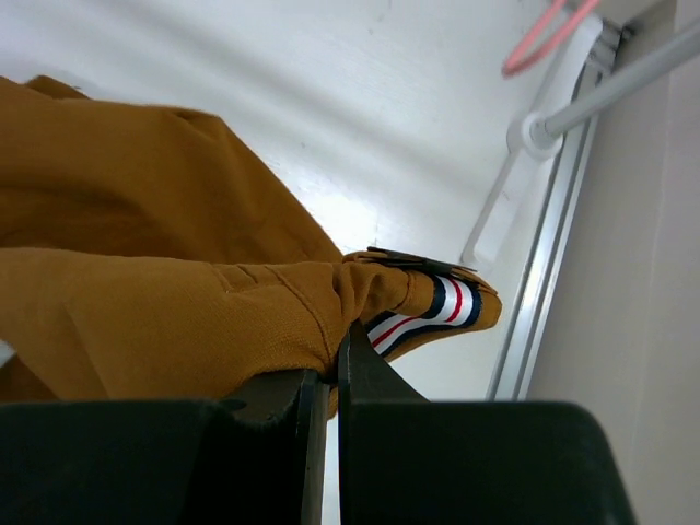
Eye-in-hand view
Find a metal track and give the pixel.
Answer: x=547, y=284
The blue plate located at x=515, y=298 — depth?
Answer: no blue plate visible
